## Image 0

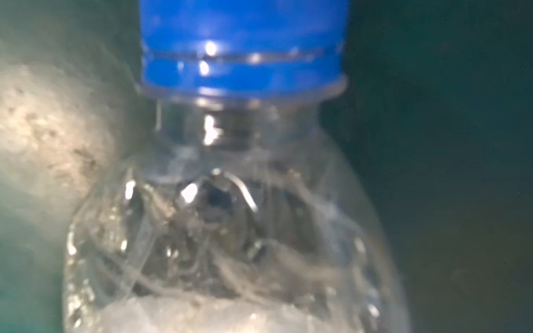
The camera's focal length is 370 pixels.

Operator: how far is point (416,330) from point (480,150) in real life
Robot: 4.6 cm
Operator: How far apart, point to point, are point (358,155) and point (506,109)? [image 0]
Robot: 2.8 cm
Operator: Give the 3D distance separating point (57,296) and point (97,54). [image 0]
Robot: 6.5 cm
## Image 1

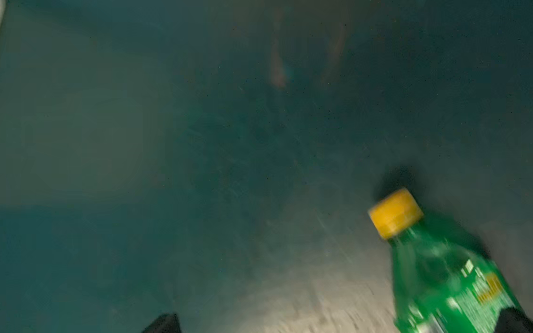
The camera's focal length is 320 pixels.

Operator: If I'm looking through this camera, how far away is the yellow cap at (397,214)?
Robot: 18.3 cm
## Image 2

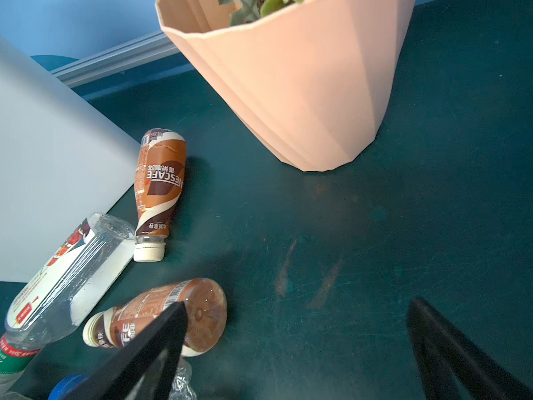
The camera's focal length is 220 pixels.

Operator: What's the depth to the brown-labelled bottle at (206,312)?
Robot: 21.0 cm
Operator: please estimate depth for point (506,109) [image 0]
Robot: 8.9 cm
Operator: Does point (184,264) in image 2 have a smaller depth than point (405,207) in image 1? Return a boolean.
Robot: False
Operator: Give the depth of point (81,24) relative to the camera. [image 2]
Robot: 43.0 cm
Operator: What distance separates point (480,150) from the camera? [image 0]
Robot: 9.2 cm
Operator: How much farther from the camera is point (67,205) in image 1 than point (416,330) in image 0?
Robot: 22.7 cm
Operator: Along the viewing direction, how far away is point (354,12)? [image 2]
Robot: 11.2 cm
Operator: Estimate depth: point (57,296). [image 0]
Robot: 9.3 cm
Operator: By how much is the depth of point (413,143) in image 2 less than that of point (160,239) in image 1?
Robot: 5.7 cm
